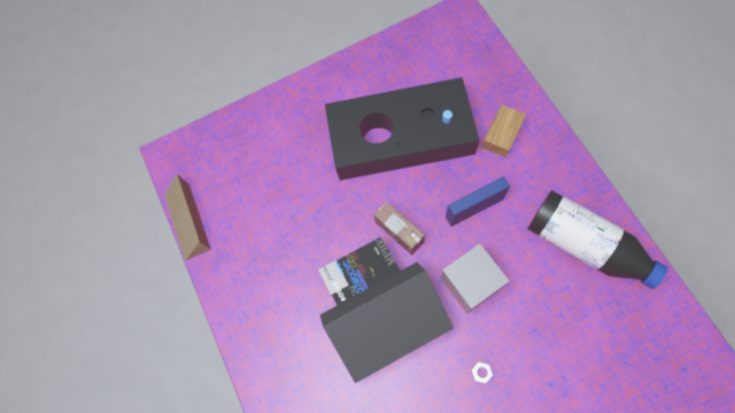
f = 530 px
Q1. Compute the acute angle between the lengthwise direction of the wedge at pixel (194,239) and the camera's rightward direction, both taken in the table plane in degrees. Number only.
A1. 67

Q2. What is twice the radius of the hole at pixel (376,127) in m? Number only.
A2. 0.04

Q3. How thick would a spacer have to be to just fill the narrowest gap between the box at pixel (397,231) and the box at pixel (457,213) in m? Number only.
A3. 0.04

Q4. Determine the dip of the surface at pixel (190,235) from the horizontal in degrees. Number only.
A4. 47

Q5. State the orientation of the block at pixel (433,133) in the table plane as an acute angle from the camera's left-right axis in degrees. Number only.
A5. 10

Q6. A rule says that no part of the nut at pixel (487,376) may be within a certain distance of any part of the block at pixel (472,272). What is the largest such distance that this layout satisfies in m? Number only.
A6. 0.06

